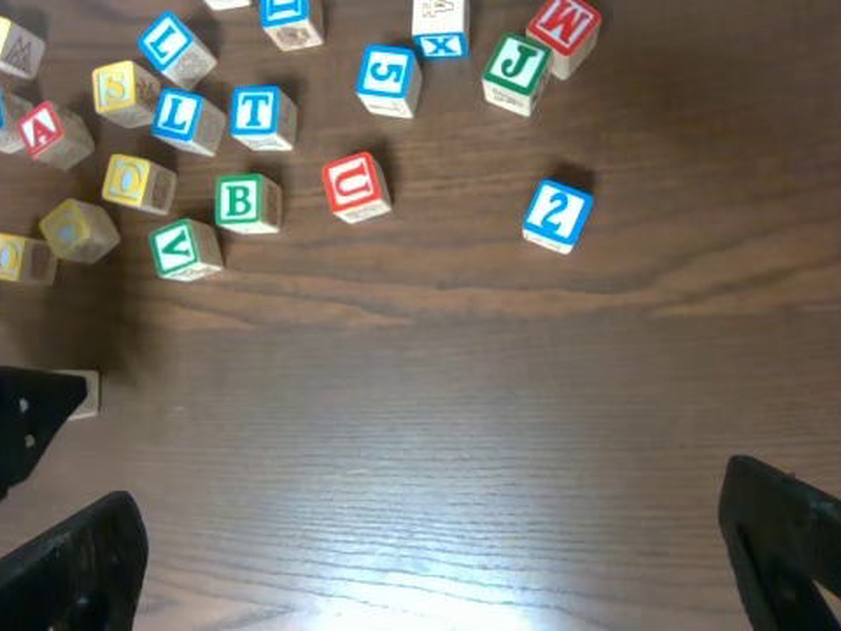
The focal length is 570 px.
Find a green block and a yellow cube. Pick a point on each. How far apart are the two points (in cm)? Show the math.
Green block: pixel (515, 67), depth: about 31.4 cm
Yellow cube: pixel (79, 233), depth: about 36.5 cm
Difference in the image plane: about 28.5 cm
Depth difference = 36.5 - 31.4 = 5.1 cm
Total distance = sqrt(difference in the image plane^2 + depth difference^2) = sqrt(28.5^2 + 5.1^2) = 29.0 cm
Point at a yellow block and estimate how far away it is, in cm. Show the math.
Position in the image: (127, 176)
Opposite edges: (121, 202), (132, 156)
Size in pixels = sqrt((132 - 121)^2 + (202 - 156)^2) = 47 px
Real size: about 3.0 cm
Depth = focal length * real size / size in pixels = 570 * 3.0 / 47 = 36.4 cm
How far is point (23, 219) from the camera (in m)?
0.410
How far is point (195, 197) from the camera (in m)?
0.383
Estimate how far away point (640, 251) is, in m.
0.326
